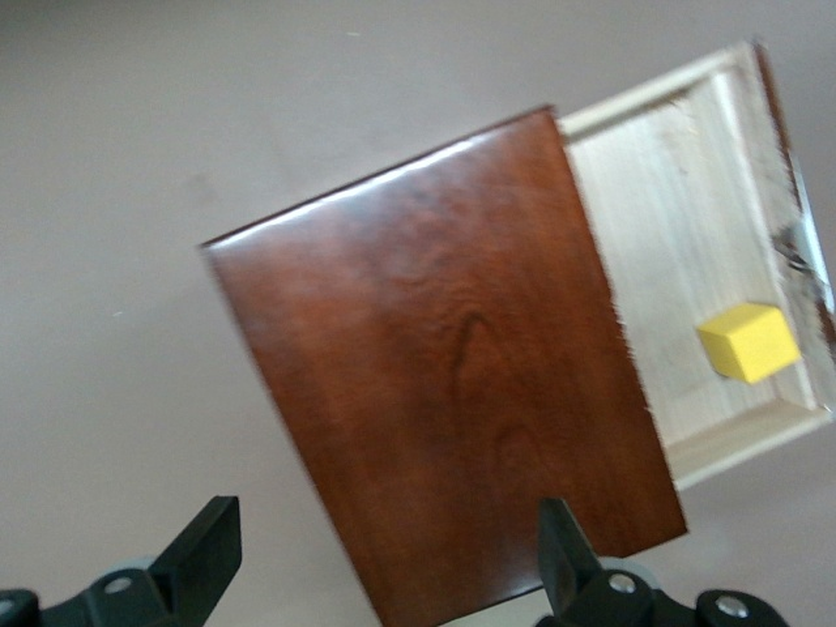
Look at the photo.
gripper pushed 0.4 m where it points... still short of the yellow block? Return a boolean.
False

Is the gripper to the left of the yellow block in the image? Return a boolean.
True

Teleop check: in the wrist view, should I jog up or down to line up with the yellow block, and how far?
Up: 0.020 m.

